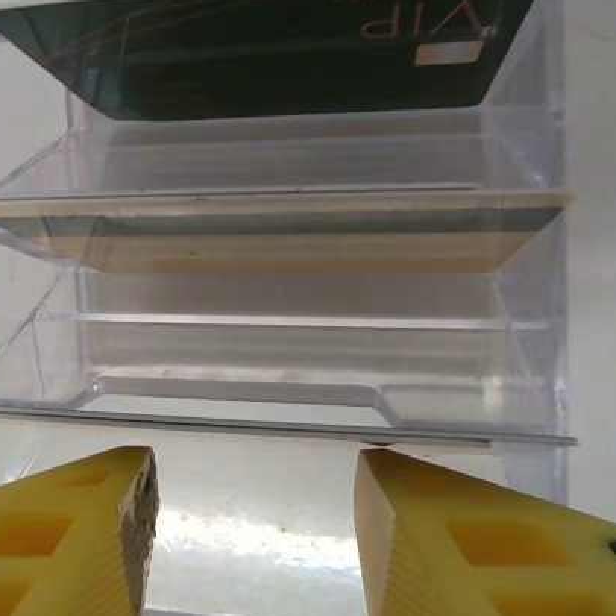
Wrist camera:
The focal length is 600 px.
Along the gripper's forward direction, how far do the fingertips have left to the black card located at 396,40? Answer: 3.6 centimetres
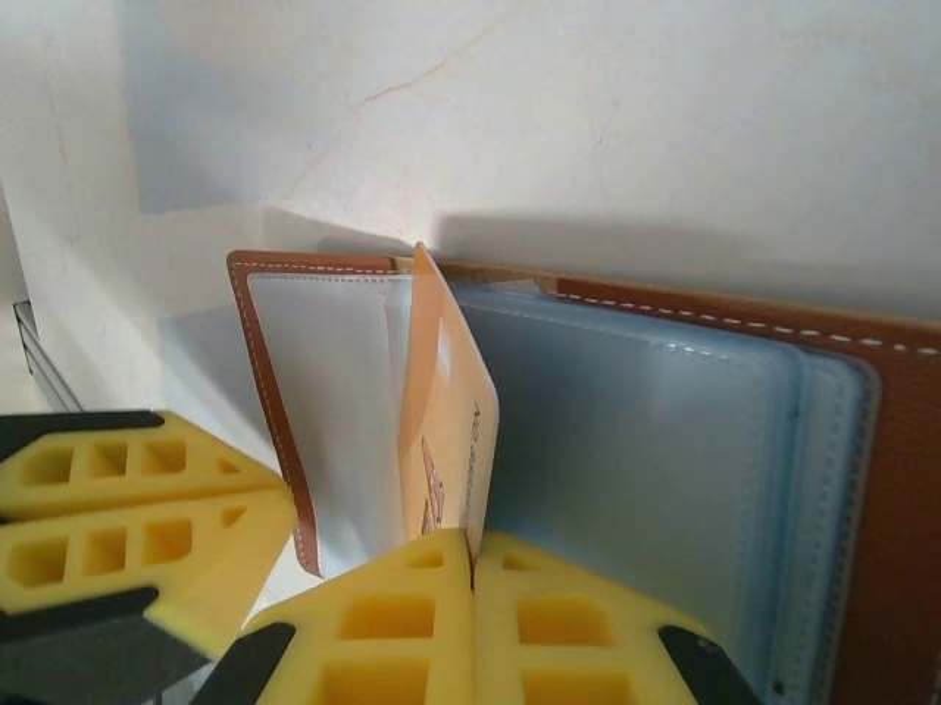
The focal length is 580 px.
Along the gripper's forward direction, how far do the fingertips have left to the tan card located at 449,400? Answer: 0.9 centimetres
